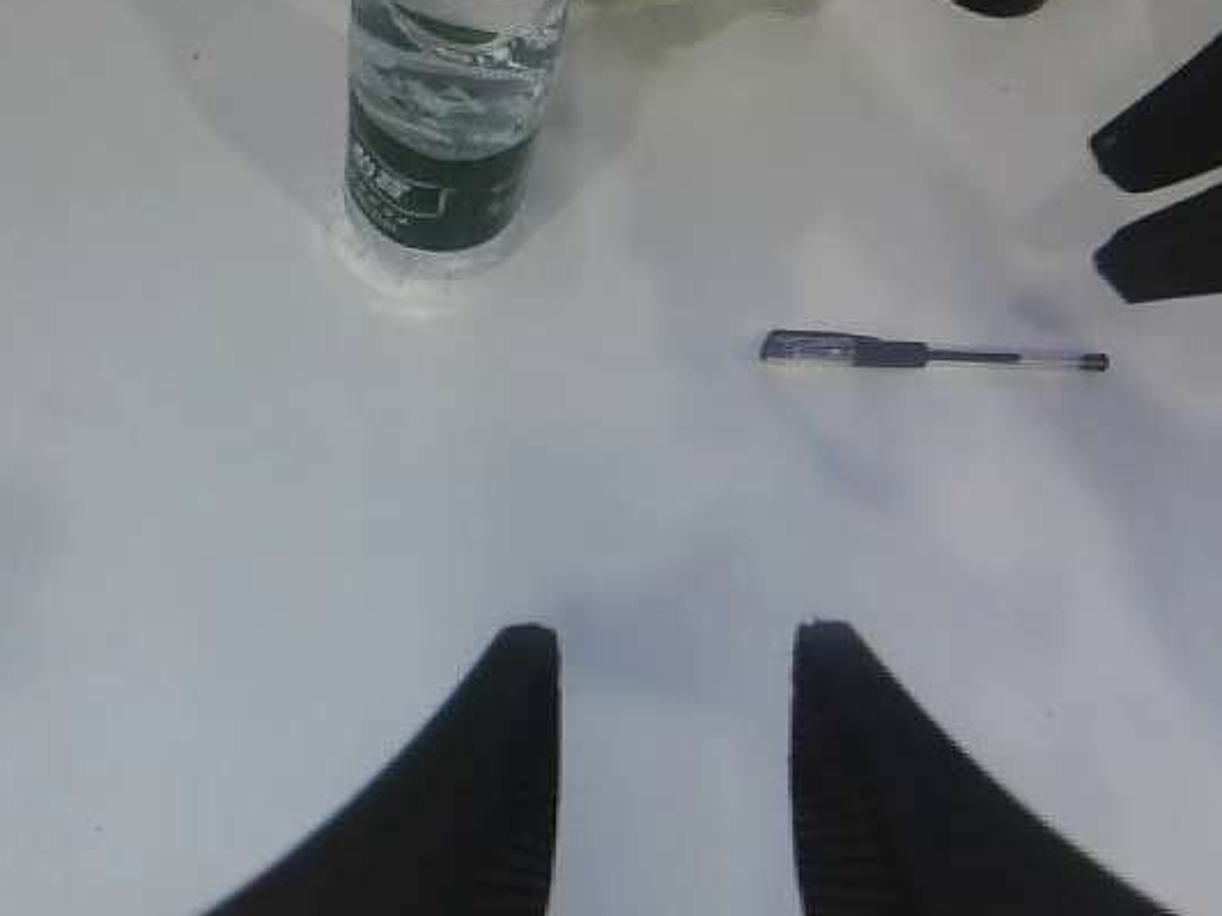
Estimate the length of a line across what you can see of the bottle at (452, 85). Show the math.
Actual size ≈ 5.6 cm
Opposite edges: (350, 82), (550, 88)
Size in the image = √((550 − 350)² + (88 − 82)²) = 200 px
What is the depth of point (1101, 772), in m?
0.398
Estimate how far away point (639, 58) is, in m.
0.459
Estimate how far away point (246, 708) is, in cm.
33.0
